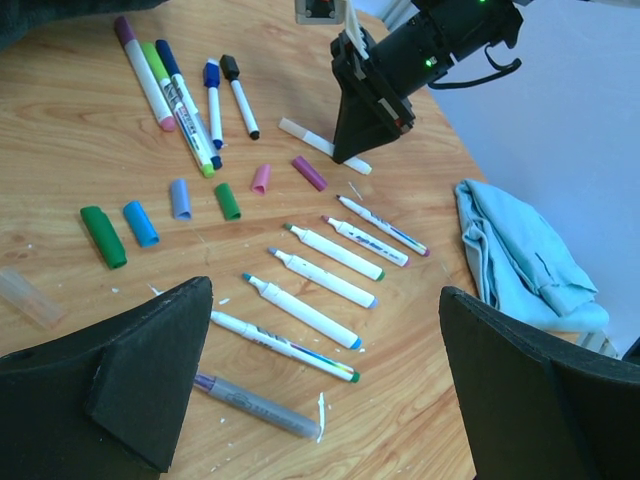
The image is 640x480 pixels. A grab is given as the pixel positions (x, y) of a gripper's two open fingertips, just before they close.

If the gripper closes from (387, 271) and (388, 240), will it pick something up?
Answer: Yes

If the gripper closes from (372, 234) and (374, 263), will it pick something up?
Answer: Yes

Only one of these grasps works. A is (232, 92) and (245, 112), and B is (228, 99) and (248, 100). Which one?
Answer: B

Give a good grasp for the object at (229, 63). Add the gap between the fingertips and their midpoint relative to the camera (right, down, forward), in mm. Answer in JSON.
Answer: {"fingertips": [[224, 96], [250, 101]], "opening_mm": 30, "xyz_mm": [-90, -147, 396]}

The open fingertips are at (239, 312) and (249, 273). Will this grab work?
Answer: No

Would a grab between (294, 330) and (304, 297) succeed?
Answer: Yes

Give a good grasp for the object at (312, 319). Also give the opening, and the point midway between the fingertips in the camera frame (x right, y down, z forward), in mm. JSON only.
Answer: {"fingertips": [[296, 331], [307, 298]], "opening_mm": 32, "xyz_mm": [-19, 56, 308]}

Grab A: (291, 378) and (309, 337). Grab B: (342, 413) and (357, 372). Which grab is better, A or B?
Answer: A

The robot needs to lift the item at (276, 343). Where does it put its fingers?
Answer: [[285, 372], [294, 333]]

